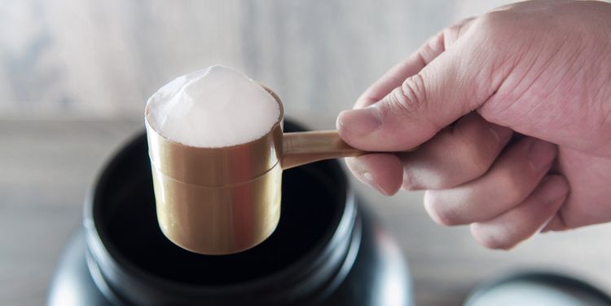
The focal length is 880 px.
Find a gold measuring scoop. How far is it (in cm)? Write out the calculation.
Pixel: (230, 184)
Endpoints: (158, 212), (344, 142)
Size in pixels = √((344 − 158)² + (212 − 142)²) = 199 px
Real size ≈ 7.7 cm
Distance = focal length × real size ÷ size in pixels = 880 × 7.7 ÷ 199 = 34.1 cm
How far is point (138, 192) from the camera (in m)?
0.438
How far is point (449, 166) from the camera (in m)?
0.413
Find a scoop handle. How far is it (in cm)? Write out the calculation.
Pixel: (314, 147)
Endpoints: (282, 148), (417, 147)
Size in pixels = √((417 − 282)² + (148 − 147)²) = 135 px
Real size ≈ 5.4 cm
Distance = focal length × real size ÷ size in pixels = 880 × 5.4 ÷ 135 = 35.2 cm
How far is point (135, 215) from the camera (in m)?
0.443
